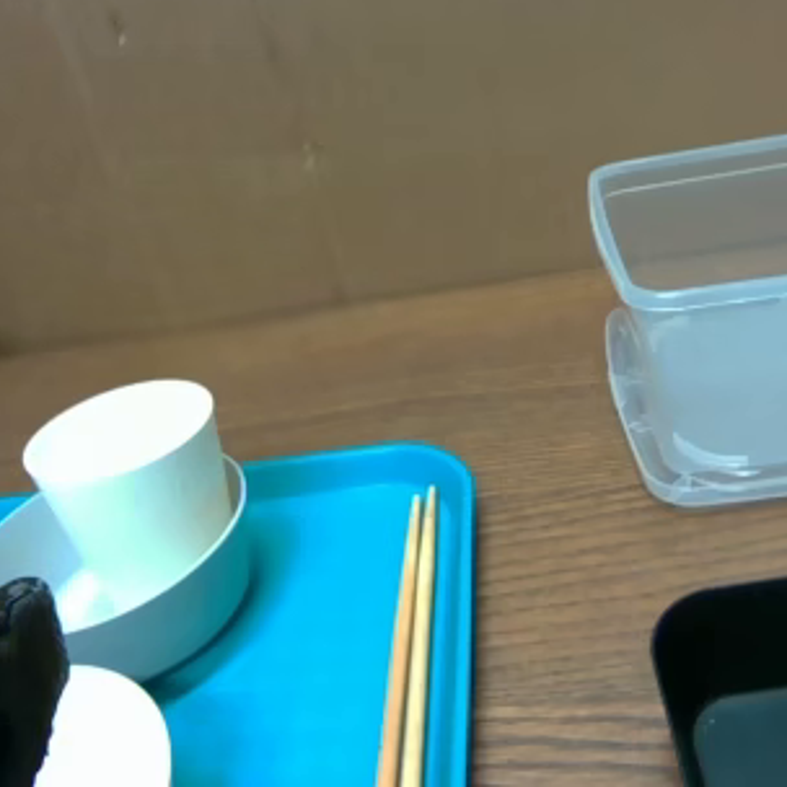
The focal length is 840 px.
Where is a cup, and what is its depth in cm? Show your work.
Pixel: (122, 459)
Endpoints: (64, 524), (221, 450)
Size in pixels = sqrt((221 - 64)^2 + (524 - 450)^2) = 174 px
True size ≈ 6.6 cm
Depth = focal length * true size / size in pixels = 840 * 6.6 / 174 = 31.9 cm
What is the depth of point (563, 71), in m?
0.565
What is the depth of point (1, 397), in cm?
62.5
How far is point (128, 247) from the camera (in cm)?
64.4
